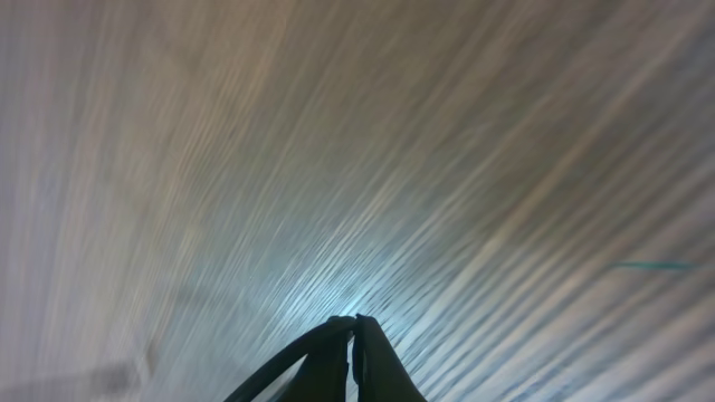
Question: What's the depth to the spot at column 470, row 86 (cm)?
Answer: 12 centimetres

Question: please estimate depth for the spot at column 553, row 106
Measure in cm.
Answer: 11 centimetres

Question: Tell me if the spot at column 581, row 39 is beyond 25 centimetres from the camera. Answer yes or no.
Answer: no

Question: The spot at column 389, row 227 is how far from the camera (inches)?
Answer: 6 inches

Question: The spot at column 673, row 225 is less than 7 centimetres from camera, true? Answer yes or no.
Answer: no

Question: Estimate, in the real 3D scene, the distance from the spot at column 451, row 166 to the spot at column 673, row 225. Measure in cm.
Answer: 6 centimetres

